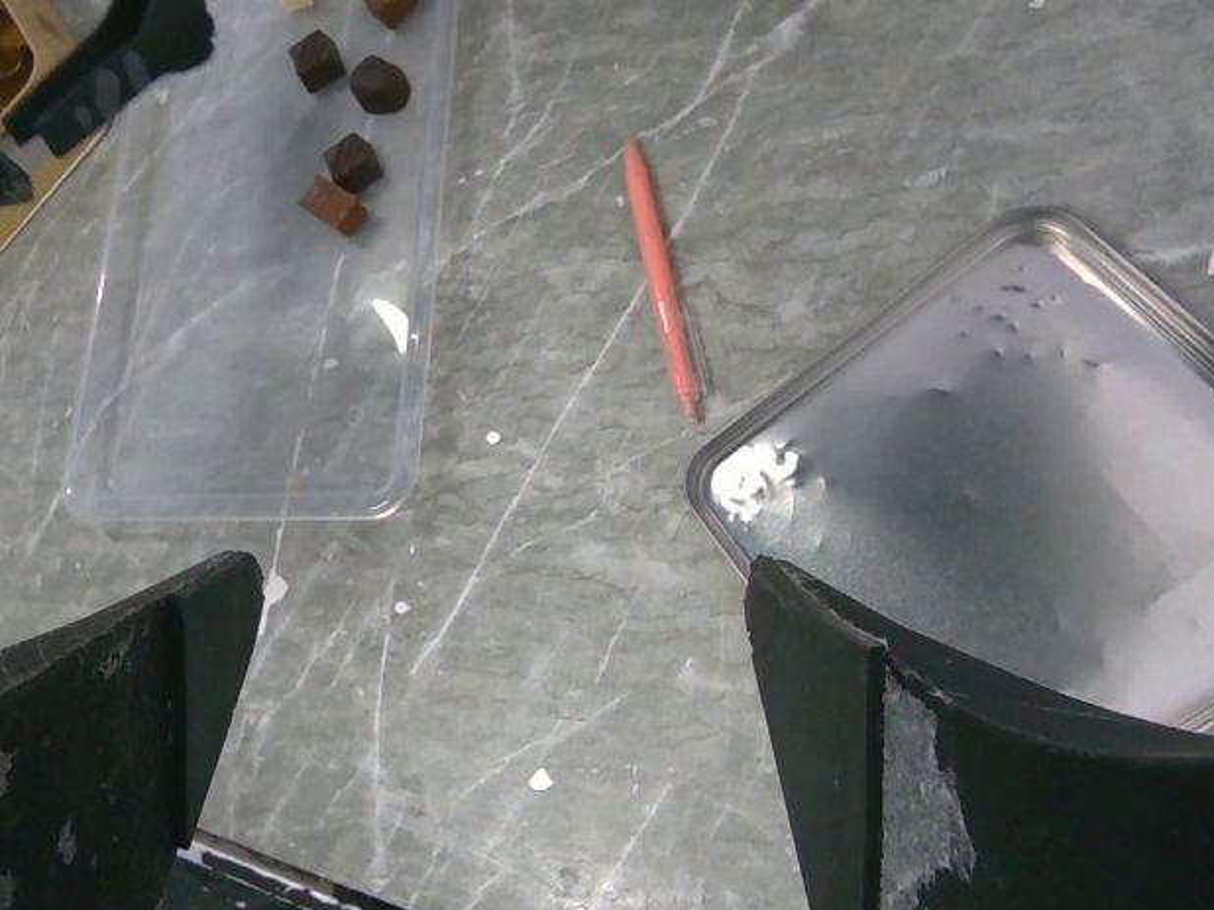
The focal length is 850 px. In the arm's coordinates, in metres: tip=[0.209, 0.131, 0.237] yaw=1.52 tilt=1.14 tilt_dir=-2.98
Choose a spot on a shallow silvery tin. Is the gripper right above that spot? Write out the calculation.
Shallow silvery tin: pixel (1059, 453)
Going straight down, the gripper lands at: (753, 625)
Gap right in the image ~ 0.118 m
Gap up in the image ~ 0.062 m
Image right, in the arm's axes = (cos(yaw), sin(yaw)) = (cos(1.52), sin(1.52)) = (0.051, 0.999)
Image up, in the arm's axes = (-sin(yaw), cos(yaw)) = (-0.999, 0.051)
Move = gap right * image right + gap up * image up = 0.118 * (0.051, 0.999) + 0.062 * (-0.999, 0.051) = (-0.056, 0.121) m
Target = tip + move = (0.209, 0.131) + (-0.056, 0.121) = (0.153, 0.252) m
Distance to move = sqrt((-0.056)**2 + 0.121**2) = 0.133 m
Lined up (within 0.02 m)? 0.133 >= 0.02, so no
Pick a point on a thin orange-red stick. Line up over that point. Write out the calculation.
Thin orange-red stick: pixel (662, 276)
Going straight down, the gripper lands at: (753, 625)
Gap right in the image ~ -0.030 m
Gap up in the image ~ 0.157 m
Image right, in the arm's axes = (cos(yaw), sin(yaw)) = (cos(1.52), sin(1.52)) = (0.051, 0.999)
Image up, in the arm's axes = (-sin(yaw), cos(yaw)) = (-0.999, 0.051)
Move = gap right * image right + gap up * image up = -0.030 * (0.051, 0.999) + 0.157 * (-0.999, 0.051) = (-0.158, -0.022) m
Target = tip + move = (0.209, 0.131) + (-0.158, -0.022) = (0.051, 0.109) m
Distance to move = sqrt((-0.158)**2 + (-0.022)**2) = 0.160 m
Lined up before the move (within 0.02 m)? 0.160 >= 0.02, so no
